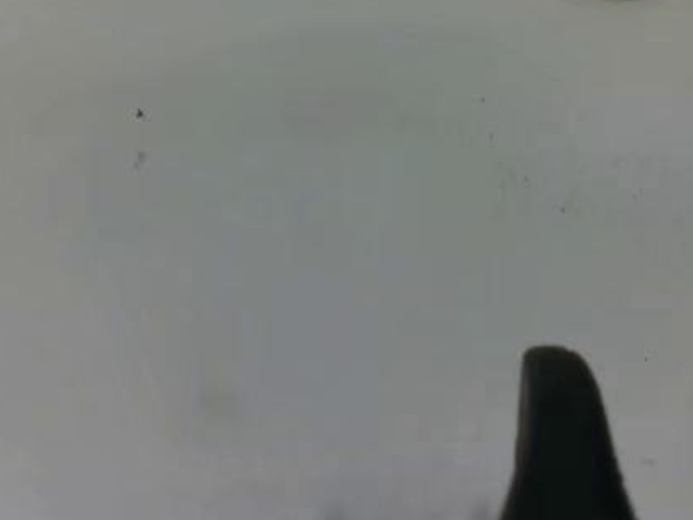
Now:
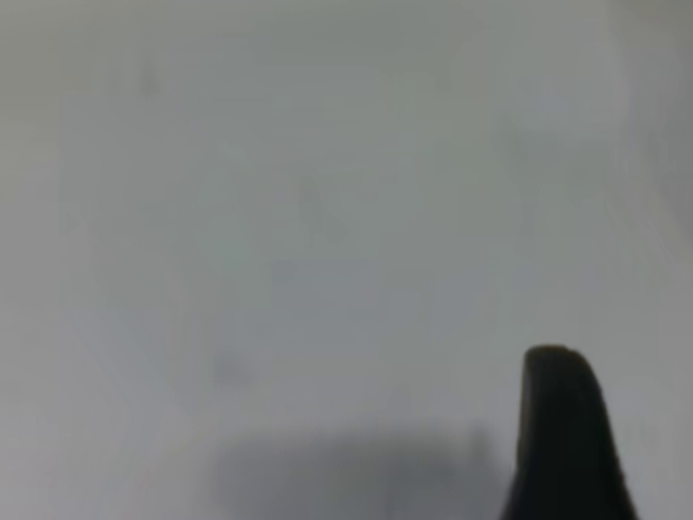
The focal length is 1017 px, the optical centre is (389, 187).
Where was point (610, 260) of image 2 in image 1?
[606, 290]
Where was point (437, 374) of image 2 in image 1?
[427, 408]
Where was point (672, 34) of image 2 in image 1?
[664, 62]
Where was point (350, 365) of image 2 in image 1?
[337, 399]
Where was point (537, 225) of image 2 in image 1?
[530, 254]
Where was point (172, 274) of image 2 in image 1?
[152, 304]
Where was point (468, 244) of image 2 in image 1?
[459, 273]
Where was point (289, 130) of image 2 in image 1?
[275, 158]
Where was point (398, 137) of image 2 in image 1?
[387, 165]
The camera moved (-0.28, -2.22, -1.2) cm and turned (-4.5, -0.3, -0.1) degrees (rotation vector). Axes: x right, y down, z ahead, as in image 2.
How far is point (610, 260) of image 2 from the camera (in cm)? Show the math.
Same point in image 1: (606, 290)
Lens distortion: small
Without the rotation = (606, 290) rotated by (4.5, 0.3, 0.1) degrees = (610, 210)
Disparity in y = 210 - 260 = -50 px
Pixels from centre = 210 - 187 = 23 px
Depth = (focal length * move down - pixels from centre * move ahead) / disparity = (1017 * (-2.22) - 23 * (-1.2)) / (-50) = (-2257.74 - (-27.6)) / (-50) = -2230.14 / (-50) = 44.6 cm
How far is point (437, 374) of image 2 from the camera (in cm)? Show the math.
Same point in image 1: (427, 408)
Lens distortion: small
Without the rotation = (427, 408) rotated by (4.5, 0.3, 0.1) degrees = (431, 326)
Disparity in y = 326 - 374 = -48 px
Pixels from centre = 326 - 187 = 139 px
Depth = (focal length * move down - pixels from centre * move ahead) / disparity = (1017 * (-2.22) - 139 * (-1.2)) / (-48) = (-2257.74 - (-166.8)) / (-48) = -2090.94 / (-48) = 43.6 cm
